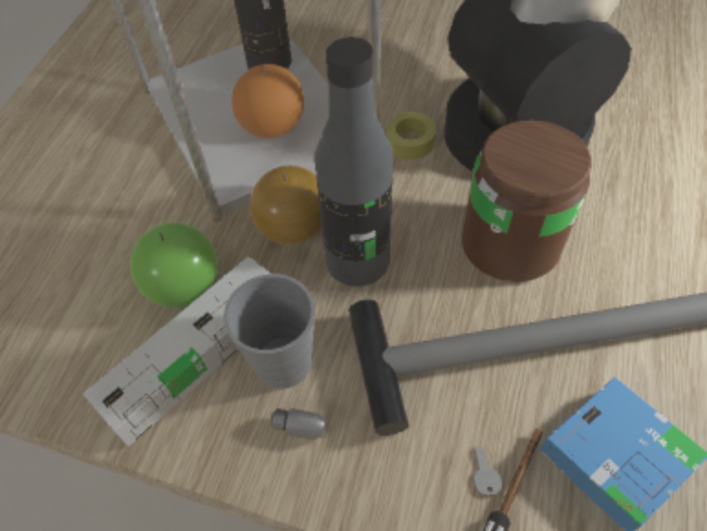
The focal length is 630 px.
Is the distance from the camera to the cup located at (273, 325) greater than the distance to the screwdriver located at (497, 526)?
Yes.
whether the can located at (261, 4) is farther from the viewer than the box located at (623, 455)
Yes.
In the actual world, the can located at (261, 4) is how far from pixel (451, 235)? [centimetres] Leave out the unit.
30.7
Could you tell me how far apart the screwdriver located at (497, 526) and the box located at (623, 455) really are? [centimetres] Leave out the unit.
10.2
How far from the camera would you say pixel (378, 55) is? [centimetres] Leave out the unit.
57.5
